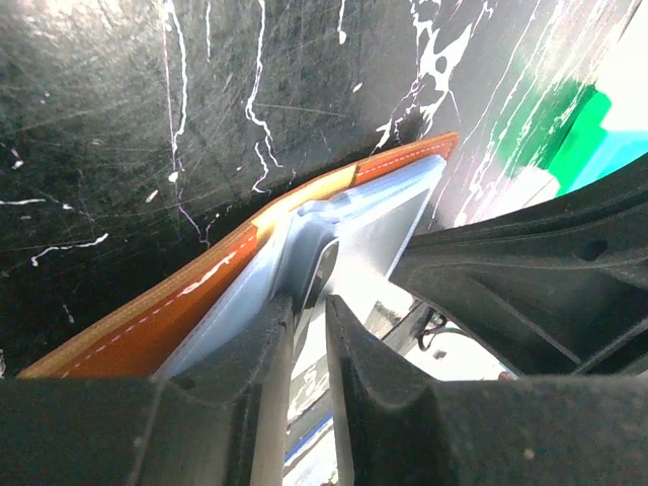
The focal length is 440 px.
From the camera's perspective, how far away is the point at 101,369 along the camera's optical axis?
86 mm

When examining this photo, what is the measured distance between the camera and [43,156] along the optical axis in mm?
62

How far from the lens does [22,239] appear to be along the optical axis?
68 millimetres

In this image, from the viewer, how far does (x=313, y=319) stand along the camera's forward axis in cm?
14.7

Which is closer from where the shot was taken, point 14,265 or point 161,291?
point 14,265

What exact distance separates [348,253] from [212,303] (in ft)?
0.15

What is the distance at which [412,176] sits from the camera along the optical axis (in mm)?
147

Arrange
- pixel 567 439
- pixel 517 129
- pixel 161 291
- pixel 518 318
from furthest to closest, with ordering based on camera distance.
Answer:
pixel 517 129, pixel 518 318, pixel 161 291, pixel 567 439

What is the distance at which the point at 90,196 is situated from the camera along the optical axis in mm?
72

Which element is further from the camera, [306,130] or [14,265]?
[306,130]

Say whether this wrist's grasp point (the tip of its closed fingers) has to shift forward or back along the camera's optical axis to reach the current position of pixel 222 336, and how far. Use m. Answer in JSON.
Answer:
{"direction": "back", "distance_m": 0.040}

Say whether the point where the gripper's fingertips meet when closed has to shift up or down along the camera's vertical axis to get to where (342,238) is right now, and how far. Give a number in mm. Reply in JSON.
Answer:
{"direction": "up", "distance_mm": 20}

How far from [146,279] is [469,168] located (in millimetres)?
193

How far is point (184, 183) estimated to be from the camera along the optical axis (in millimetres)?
87

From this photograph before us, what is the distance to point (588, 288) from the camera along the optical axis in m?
0.15

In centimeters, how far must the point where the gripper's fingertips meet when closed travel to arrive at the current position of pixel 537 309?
8.5

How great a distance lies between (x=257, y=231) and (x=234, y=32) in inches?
1.83

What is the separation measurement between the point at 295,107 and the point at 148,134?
3.6 cm

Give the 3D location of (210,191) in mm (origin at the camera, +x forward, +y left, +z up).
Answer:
(94, 25, 11)

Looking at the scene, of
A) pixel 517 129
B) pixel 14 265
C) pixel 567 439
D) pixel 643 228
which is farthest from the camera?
pixel 517 129

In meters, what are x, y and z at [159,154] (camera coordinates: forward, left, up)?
(0.078, 0.030, 0.016)

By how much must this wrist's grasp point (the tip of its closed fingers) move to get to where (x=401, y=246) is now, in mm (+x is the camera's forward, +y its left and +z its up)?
(27, -37, 18)

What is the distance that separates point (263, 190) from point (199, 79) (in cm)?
3.8

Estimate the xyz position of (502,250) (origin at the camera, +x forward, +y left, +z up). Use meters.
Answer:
(0.156, -0.063, -0.003)

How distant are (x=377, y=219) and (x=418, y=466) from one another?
0.331 feet

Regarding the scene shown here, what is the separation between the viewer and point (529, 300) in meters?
0.16

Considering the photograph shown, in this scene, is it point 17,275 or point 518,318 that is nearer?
point 17,275
